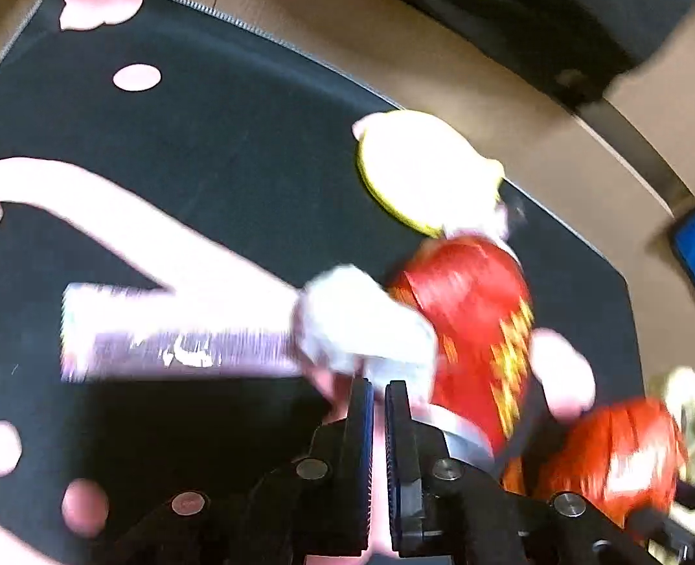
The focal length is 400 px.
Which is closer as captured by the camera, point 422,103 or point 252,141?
point 252,141

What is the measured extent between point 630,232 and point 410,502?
0.367 meters

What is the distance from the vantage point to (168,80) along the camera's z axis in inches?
9.06

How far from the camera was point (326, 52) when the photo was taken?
26.5 centimetres

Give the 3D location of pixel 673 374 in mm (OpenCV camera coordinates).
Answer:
(344, 99, 309)

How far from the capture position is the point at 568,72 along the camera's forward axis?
21.5 cm

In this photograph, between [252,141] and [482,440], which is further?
[252,141]

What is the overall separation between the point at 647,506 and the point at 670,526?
0.060 ft

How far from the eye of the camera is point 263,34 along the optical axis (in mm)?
259

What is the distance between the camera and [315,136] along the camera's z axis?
253 millimetres

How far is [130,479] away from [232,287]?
0.097 m

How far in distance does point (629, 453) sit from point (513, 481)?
66 millimetres

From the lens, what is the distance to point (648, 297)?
364mm

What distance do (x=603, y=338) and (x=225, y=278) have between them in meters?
0.291

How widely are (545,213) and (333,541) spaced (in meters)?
0.335

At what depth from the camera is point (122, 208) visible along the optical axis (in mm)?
174

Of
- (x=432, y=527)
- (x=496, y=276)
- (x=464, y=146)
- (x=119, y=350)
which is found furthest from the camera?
(x=464, y=146)

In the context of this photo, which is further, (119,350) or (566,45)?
(566,45)

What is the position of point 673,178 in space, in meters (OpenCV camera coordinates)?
(0.290, -0.095, 0.259)

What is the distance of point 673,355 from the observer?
0.427 m

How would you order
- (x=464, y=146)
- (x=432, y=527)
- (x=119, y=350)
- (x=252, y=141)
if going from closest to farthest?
1. (x=432, y=527)
2. (x=119, y=350)
3. (x=252, y=141)
4. (x=464, y=146)

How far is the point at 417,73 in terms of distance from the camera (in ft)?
0.862

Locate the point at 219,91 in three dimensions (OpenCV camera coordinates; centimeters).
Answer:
(-9.0, -13.0, 24.1)
